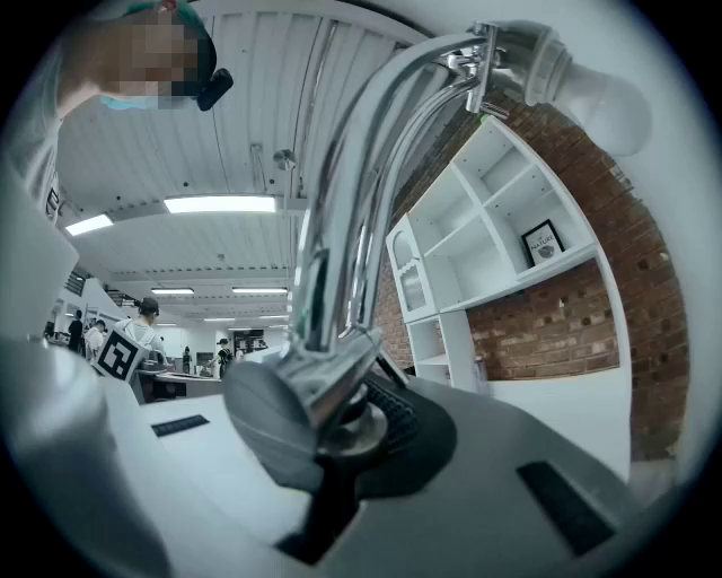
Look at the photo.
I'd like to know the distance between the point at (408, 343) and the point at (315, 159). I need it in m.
roughly 2.05 m

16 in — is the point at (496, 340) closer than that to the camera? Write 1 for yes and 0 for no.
0

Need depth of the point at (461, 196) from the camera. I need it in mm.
roughly 870 mm

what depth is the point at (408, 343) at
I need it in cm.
roughly 154 cm

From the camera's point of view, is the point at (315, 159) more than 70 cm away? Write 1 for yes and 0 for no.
1

